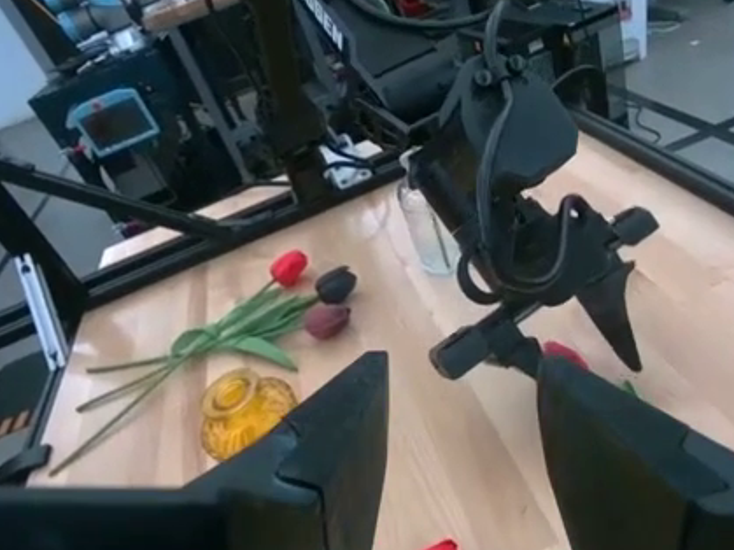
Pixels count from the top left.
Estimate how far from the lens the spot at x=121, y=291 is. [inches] The camera is 31.4 inches from the spot at x=121, y=291.
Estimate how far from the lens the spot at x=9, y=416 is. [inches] The camera is 87.4 inches from the spot at x=9, y=416.
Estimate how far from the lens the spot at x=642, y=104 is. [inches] The camera is 99.0 inches from the spot at x=642, y=104.
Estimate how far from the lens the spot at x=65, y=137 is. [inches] The camera is 101.5 inches from the spot at x=65, y=137.
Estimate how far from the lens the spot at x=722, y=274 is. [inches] The camera is 18.0 inches from the spot at x=722, y=274.
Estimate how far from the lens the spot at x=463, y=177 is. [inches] The camera is 13.5 inches from the spot at x=463, y=177.
